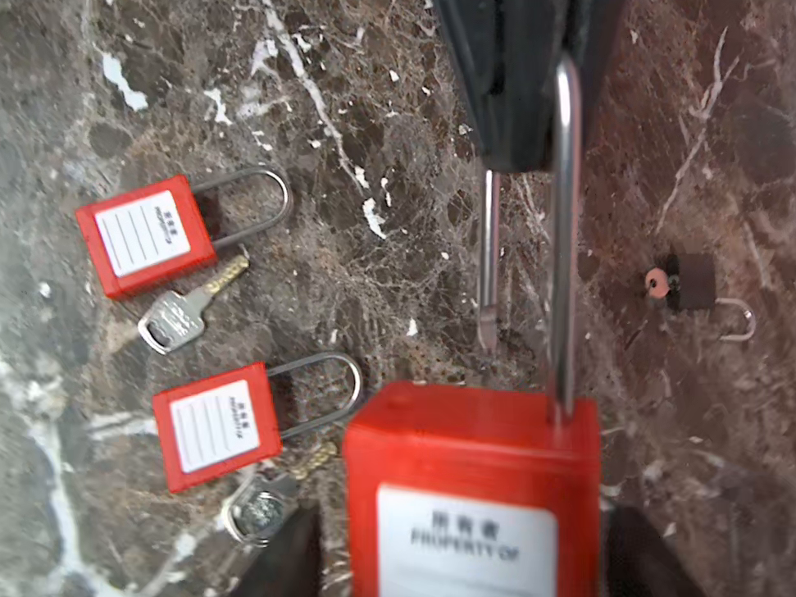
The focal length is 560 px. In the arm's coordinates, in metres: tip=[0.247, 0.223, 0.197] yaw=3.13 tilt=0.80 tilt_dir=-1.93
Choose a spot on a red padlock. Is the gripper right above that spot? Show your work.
Red padlock: pixel (472, 524)
Going straight down, the gripper lands at: (453, 536)
Offset right in the image: about -0.003 m
Offset up in the image: about 0.005 m
Image right, in the arm's axes = (cos(yaw), sin(yaw)) = (cos(3.13), sin(3.13)) = (-1.000, 0.012)
Image up, in the arm's axes = (-sin(yaw), cos(yaw)) = (-0.012, -1.000)
Move = offset right * image right + offset up * image up = -0.003 * (-1.000, 0.012) + 0.005 * (-0.012, -1.000) = (0.003, -0.005) m
Goal = tip + move = (0.247, 0.223) + (0.003, -0.005) = (0.250, 0.218) m
Distance to move = sqrt(0.003^2 + (-0.005)^2) = 0.006 m
Lined up (within 0.02 m)? 0.006 < 0.02, so yes
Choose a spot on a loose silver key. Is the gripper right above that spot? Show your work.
Loose silver key: pixel (178, 314)
Going straight down, the gripper lands at: (453, 536)
Offset right in the image: about -0.069 m
Offset up in the image: about 0.052 m
Image right, in the arm's axes = (cos(yaw), sin(yaw)) = (cos(3.13), sin(3.13)) = (-1.000, 0.012)
Image up, in the arm's axes = (-sin(yaw), cos(yaw)) = (-0.012, -1.000)
Move = offset right * image right + offset up * image up = -0.069 * (-1.000, 0.012) + 0.052 * (-0.012, -1.000) = (0.068, -0.053) m
Goal = tip + move = (0.247, 0.223) + (0.068, -0.053) = (0.315, 0.170) m
Distance to move = sqrt(0.068^2 + (-0.053)^2) = 0.086 m
Lined up (within 0.02 m)? 0.086 >= 0.02, so no
